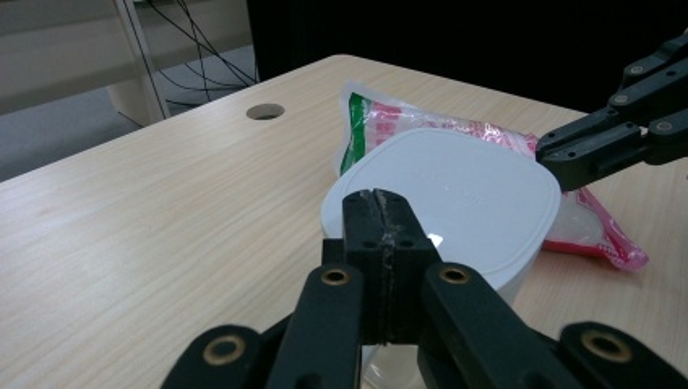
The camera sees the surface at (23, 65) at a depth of 46.8 inches.
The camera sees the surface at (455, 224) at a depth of 4.8 inches.
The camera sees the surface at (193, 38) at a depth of 62.2 inches.
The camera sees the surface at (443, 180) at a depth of 5.7 inches.
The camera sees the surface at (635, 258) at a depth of 9.4 inches.
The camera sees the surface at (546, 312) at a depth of 8.8 inches.
